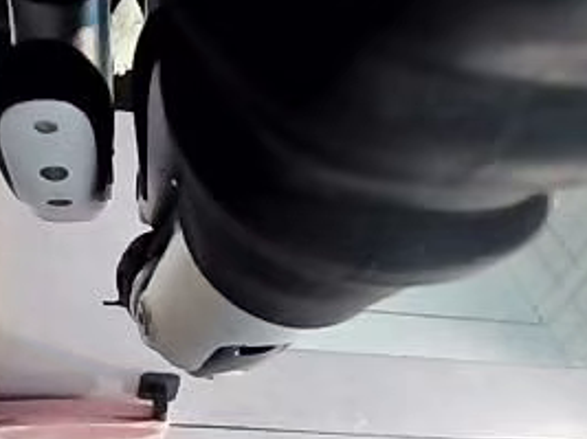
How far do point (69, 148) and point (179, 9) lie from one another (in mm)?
48

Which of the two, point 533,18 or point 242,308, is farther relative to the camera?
point 242,308

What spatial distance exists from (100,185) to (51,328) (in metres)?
0.72

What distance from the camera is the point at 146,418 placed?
893 mm

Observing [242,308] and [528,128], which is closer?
[528,128]

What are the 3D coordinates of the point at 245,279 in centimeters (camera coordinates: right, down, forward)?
(-0.6, 0.8, 8.2)

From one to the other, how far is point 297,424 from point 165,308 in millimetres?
972

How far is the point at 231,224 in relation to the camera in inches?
2.93

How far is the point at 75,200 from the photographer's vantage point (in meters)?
0.12

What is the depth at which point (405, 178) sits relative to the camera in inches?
2.62

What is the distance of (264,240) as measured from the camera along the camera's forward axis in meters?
0.07

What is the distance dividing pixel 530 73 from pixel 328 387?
37.79 inches

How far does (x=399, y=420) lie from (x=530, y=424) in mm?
238

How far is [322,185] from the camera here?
67 millimetres

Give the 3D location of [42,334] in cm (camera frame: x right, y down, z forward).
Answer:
(-30.9, 14.5, 78.0)

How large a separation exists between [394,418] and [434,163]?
1064mm

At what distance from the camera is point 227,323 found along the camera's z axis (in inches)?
3.72

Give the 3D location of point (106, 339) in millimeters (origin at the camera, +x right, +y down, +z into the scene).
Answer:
(-235, 153, 807)

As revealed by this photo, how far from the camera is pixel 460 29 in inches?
2.19

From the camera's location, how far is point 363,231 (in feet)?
0.24
